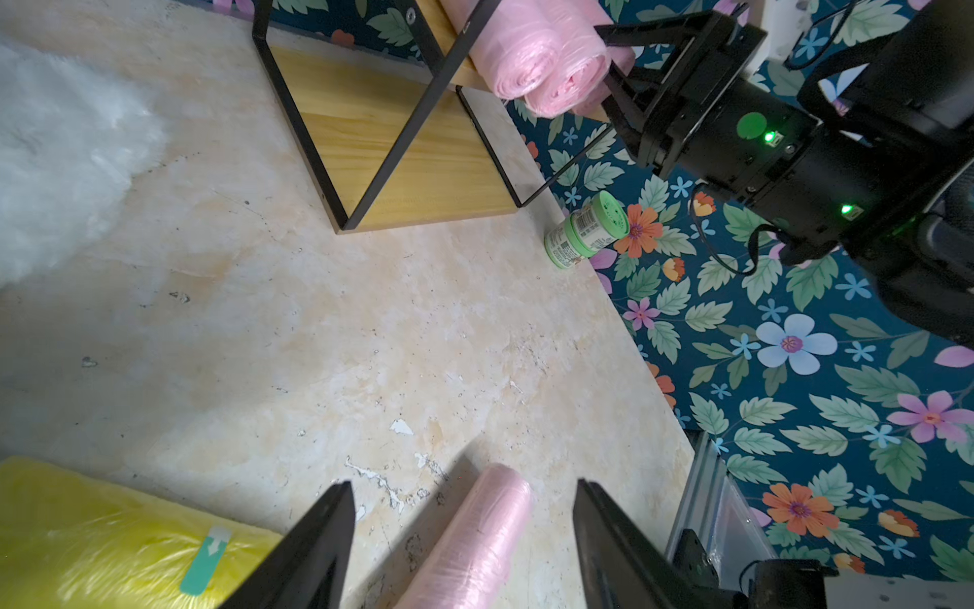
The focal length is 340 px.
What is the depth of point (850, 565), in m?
0.541
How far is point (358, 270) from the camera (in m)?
0.315
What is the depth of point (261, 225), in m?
0.276
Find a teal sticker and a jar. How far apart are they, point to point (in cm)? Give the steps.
Teal sticker: pixel (210, 559), depth ≈ 15.6 cm
Jar: pixel (586, 232), depth ≈ 48.6 cm
Offset across the image ≈ 35.3 cm
Depth offset = 48.6 - 15.6 = 33.0 cm
Distance = √(offset across the image² + depth offset²) = √(35.3² + 33.0²) = 48.3 cm
